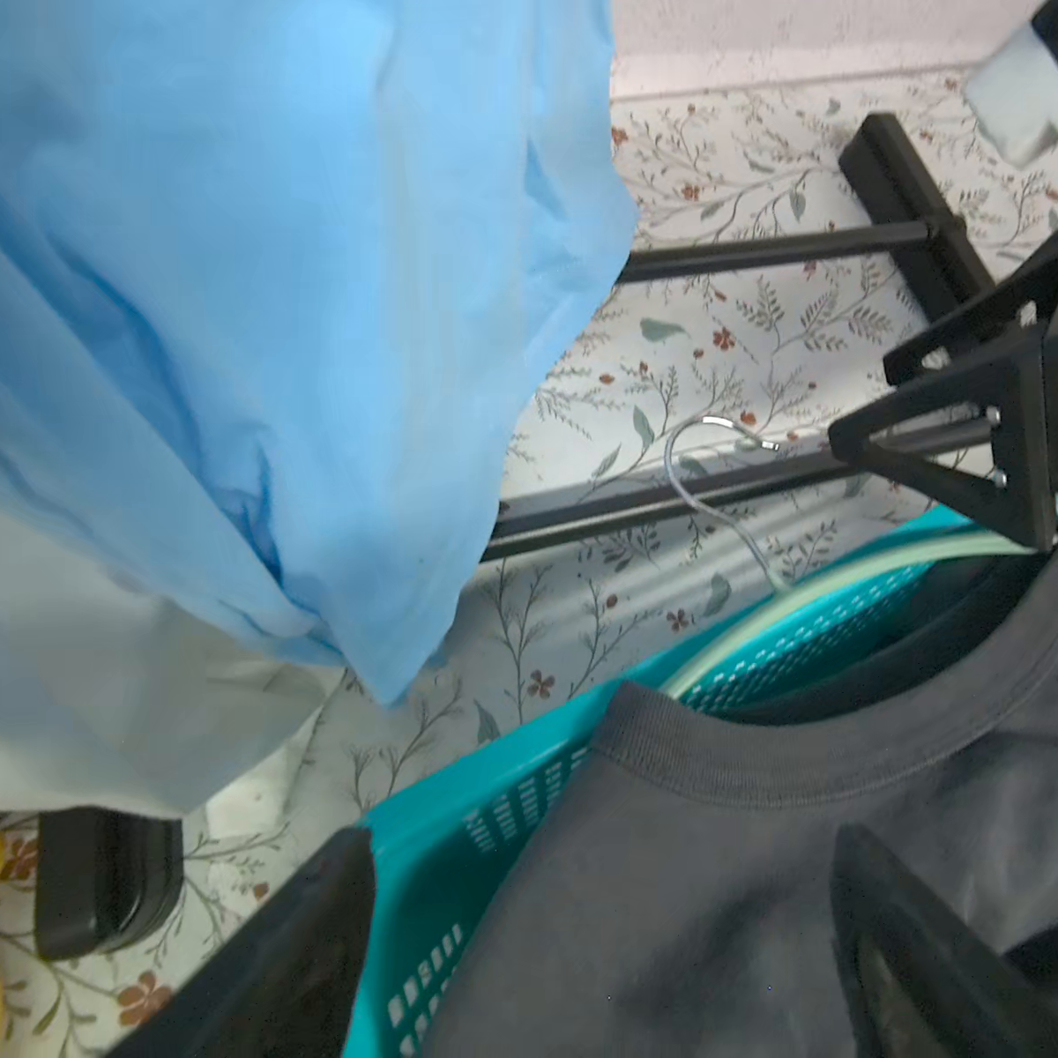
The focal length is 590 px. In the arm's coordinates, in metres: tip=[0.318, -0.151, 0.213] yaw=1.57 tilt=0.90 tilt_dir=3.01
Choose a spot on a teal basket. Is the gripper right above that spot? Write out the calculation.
Teal basket: at (449, 831)
Where the gripper would land: (568, 836)
Error right in the picture ≈ -0.036 m
Error up in the picture ≈ 0.001 m
Picture right, in the arm's axes = (cos(yaw), sin(yaw)) = (cos(1.57), sin(1.57)) = (0.001, 1.000)
Picture up, in the arm's axes = (-sin(yaw), cos(yaw)) = (-1.000, 0.001)
Move = error right × picture right + error up × picture up = -0.036 × (0.001, 1.000) + 0.001 × (-1.000, 0.001) = (-0.001, -0.036) m
New position = tip + move = (0.318, -0.151) + (-0.001, -0.036) = (0.317, -0.187) m
Distance to move = √((-0.001)² + (-0.036)²) = 0.036 m
Lined up (within 0.02 m)? 0.036 ≥ 0.02, so no
